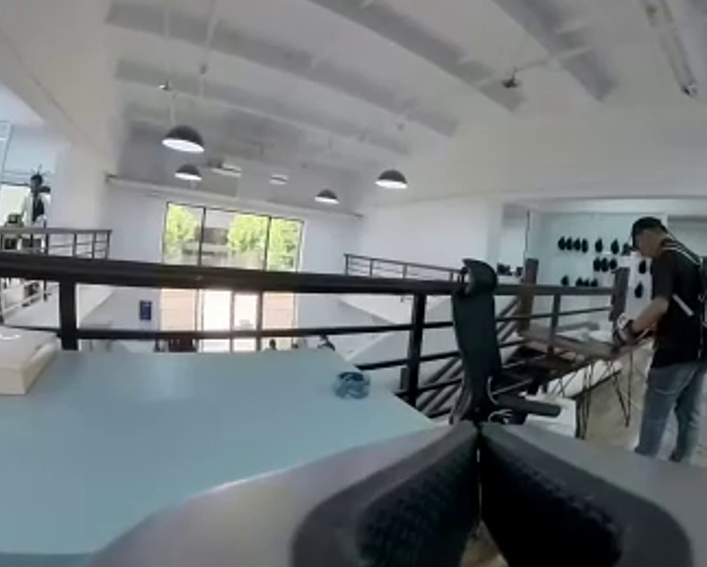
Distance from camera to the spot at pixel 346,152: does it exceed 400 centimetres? yes
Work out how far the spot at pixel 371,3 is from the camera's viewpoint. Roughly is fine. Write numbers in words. three hundred two centimetres
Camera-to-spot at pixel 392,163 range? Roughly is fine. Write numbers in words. six hundred ninety centimetres
